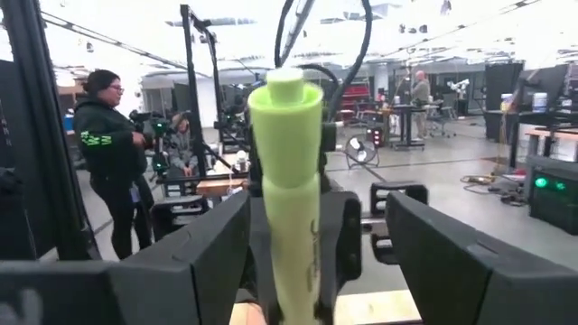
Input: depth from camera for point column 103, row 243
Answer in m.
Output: 2.98
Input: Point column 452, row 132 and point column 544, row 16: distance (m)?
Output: 2.19
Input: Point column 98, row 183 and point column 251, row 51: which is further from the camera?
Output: point column 251, row 51
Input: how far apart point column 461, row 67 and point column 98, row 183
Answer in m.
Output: 5.84
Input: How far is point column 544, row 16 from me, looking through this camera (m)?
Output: 3.96
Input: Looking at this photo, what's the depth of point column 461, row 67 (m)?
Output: 5.24
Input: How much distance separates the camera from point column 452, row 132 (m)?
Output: 5.57
